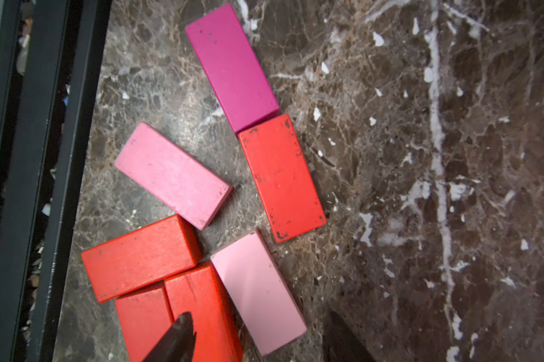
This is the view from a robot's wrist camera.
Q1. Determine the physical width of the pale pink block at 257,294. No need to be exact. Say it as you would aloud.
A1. Three centimetres.

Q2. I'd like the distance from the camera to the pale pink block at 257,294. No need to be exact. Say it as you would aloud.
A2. Twelve centimetres.

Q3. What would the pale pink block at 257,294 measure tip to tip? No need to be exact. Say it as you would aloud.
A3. Six centimetres.

